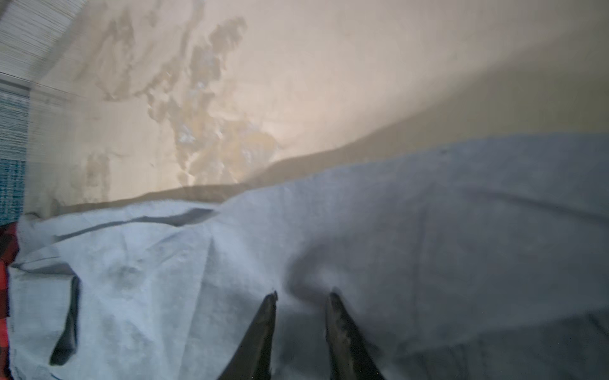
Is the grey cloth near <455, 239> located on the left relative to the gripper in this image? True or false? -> false
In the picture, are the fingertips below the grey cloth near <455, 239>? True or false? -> true
